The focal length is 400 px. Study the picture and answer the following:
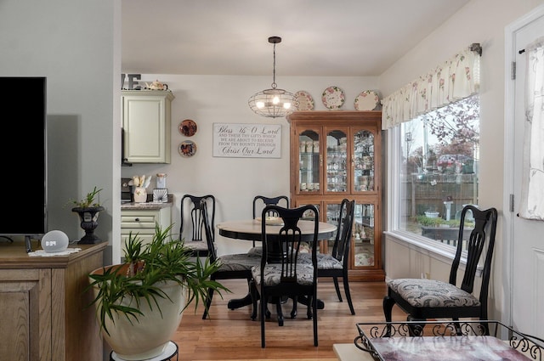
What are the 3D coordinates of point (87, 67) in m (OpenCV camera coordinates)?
(-1.05, -0.64, 2.26)

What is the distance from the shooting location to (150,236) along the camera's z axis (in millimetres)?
4234

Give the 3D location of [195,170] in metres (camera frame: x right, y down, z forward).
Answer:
(-0.95, -0.13, 4.95)

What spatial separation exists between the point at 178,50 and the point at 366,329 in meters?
3.14

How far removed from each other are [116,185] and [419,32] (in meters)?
2.86

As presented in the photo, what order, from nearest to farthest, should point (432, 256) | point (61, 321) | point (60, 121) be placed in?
point (61, 321) < point (60, 121) < point (432, 256)

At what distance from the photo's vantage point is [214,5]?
2.98 m

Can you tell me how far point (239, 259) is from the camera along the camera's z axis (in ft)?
11.6

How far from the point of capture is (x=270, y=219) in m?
3.67

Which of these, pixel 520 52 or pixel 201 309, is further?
pixel 201 309

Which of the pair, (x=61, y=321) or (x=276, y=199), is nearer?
(x=61, y=321)

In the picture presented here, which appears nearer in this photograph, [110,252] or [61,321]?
[61,321]

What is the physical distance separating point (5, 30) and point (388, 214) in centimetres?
397

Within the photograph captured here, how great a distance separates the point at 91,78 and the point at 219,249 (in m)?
3.09

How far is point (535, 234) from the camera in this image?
2271 millimetres

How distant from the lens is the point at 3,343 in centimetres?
181

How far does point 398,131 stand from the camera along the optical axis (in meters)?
4.55

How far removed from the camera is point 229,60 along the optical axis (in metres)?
4.34

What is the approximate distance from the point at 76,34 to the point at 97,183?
850 mm

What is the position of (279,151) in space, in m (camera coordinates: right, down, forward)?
(0.09, -0.37, 5.01)

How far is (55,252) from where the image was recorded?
1.86 m

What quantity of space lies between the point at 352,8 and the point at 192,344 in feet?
9.09

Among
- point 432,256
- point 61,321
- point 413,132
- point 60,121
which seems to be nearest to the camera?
point 61,321
